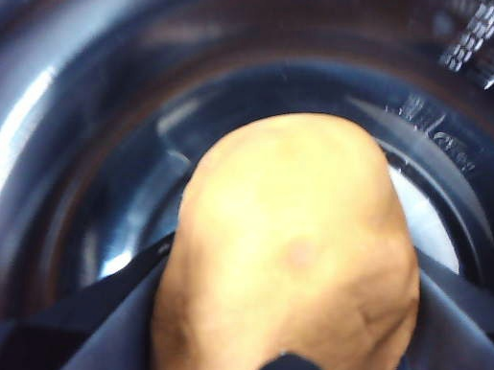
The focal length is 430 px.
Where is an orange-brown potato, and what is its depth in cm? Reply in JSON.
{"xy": [293, 257], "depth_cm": 7.7}
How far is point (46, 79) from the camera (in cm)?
13.2
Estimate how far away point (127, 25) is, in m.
0.13
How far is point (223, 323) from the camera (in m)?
0.07
